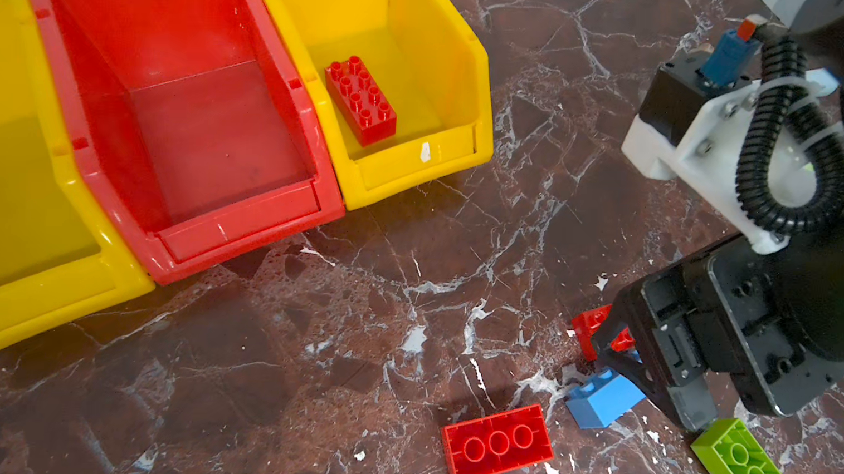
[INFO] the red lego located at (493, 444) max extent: 6.6 centimeters
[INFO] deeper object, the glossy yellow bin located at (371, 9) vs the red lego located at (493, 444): the glossy yellow bin
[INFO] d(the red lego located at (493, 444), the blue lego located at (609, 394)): 8.0 centimeters
